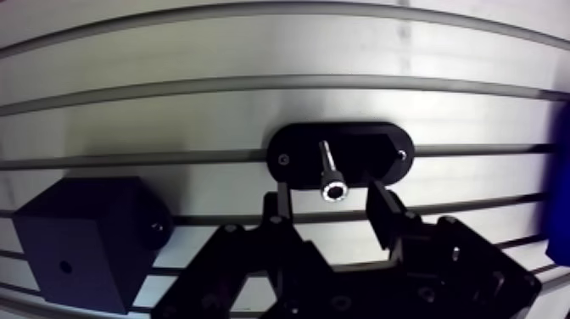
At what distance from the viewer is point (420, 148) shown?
23.0 cm

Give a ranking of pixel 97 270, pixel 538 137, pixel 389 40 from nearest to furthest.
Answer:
pixel 97 270, pixel 389 40, pixel 538 137

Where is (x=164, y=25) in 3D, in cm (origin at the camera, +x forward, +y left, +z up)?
(19.6, 7.2, 9.2)

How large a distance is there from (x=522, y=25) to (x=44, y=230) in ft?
1.255

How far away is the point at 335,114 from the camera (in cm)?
21.7

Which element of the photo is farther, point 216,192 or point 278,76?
point 216,192

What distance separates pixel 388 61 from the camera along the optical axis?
0.204 metres

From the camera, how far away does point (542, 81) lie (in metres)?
0.205

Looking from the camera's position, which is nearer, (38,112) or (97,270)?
(97,270)

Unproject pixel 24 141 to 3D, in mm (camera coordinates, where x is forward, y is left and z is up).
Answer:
(218, 212, 19)

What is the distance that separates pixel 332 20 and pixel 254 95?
7.2cm

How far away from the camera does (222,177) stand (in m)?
0.231

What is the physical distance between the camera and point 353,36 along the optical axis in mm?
199

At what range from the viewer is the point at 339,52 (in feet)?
0.665

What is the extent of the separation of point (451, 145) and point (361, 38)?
11.3cm

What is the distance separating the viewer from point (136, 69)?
0.670ft

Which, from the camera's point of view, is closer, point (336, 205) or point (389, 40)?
point (389, 40)

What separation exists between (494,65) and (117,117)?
0.950 feet

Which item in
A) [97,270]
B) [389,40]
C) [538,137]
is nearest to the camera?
[97,270]

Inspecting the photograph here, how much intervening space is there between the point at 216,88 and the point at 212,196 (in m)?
0.078

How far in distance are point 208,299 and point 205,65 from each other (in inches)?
6.15

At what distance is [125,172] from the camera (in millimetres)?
229

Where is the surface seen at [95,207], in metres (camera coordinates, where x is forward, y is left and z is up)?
(0.178, 0.109, -0.027)
